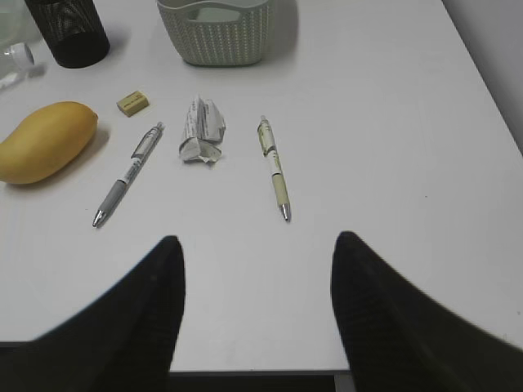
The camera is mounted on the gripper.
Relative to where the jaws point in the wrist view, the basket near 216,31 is 3.6 centimeters up.
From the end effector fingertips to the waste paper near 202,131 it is 33.1 centimeters.
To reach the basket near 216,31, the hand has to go left.
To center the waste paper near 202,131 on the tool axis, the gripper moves 5.6 centimeters left and 5.9 centimeters down.
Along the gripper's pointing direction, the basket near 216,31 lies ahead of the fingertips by 41.8 centimeters.
